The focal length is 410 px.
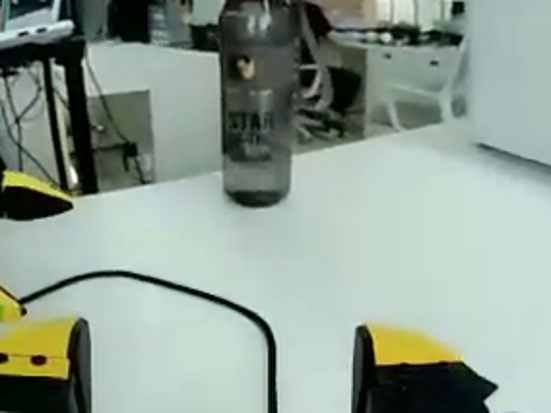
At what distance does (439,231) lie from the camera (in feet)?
1.161

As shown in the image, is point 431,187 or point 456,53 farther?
point 456,53

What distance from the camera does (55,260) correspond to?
29.6 cm

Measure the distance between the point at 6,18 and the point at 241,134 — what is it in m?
0.577

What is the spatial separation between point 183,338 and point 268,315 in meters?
0.056

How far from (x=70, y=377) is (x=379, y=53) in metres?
2.984

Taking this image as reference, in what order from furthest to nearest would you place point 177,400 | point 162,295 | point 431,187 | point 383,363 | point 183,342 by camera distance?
1. point 431,187
2. point 162,295
3. point 183,342
4. point 177,400
5. point 383,363

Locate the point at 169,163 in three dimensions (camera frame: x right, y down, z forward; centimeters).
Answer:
(-53.7, -21.1, 203.5)

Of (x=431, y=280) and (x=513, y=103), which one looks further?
(x=513, y=103)

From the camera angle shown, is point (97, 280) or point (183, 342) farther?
point (97, 280)

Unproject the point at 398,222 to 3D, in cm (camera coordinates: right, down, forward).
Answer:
(11.5, 1.7, 37.5)

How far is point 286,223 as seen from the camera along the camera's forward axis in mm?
375

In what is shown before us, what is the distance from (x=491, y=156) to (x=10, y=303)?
59.2 centimetres

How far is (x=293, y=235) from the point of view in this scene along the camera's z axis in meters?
0.353

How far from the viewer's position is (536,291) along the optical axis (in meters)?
0.261

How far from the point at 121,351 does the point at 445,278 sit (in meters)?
0.227

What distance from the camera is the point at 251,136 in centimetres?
36.8

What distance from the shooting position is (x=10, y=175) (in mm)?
222

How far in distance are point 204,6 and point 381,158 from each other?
4.409 metres

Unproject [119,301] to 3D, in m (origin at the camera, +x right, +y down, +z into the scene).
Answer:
(-0.104, 0.068, 0.262)

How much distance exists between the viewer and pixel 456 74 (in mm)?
2016

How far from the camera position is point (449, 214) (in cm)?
38.4

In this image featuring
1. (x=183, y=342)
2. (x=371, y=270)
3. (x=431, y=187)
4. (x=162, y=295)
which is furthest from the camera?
(x=431, y=187)
